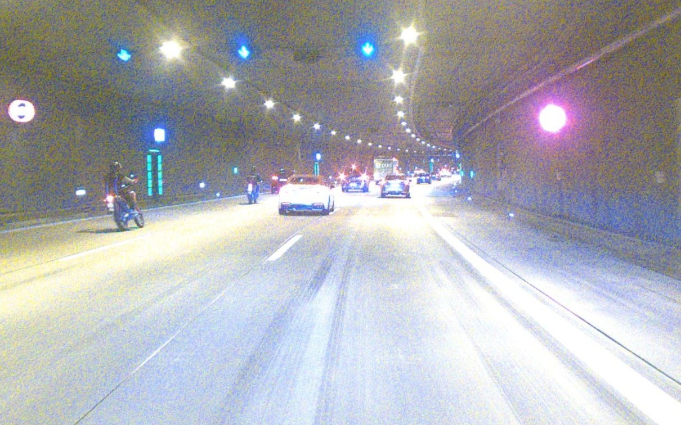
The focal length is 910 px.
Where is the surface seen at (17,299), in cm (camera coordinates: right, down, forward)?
(-373, 95, 1073)

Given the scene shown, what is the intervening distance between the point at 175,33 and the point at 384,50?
22.5 ft

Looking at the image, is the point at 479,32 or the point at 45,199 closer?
the point at 479,32

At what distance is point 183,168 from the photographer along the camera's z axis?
4798 cm

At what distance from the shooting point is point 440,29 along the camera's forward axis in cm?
2484

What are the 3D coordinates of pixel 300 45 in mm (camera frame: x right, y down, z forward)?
(-1178, -4684, 26543)

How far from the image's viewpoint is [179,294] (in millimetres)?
11209

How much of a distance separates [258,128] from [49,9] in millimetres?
45827

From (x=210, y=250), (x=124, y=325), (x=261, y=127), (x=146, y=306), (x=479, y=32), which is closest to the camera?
(x=124, y=325)

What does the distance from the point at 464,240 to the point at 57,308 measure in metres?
12.0

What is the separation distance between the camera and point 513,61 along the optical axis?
31732mm

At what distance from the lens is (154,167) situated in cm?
4285

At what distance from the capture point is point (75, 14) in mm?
22946

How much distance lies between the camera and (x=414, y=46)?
27327mm

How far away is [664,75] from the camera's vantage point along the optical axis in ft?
55.7

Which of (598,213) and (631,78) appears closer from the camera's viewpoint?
(631,78)

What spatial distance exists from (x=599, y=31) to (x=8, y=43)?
15.7 meters

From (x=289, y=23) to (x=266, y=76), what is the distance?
10800mm

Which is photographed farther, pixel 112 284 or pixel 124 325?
pixel 112 284

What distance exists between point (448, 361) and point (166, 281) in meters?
6.06

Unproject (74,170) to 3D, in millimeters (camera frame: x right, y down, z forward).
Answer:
(-9250, -1406, 32059)

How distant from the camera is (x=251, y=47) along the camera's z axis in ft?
86.8

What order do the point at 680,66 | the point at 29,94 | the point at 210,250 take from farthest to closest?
the point at 29,94
the point at 210,250
the point at 680,66
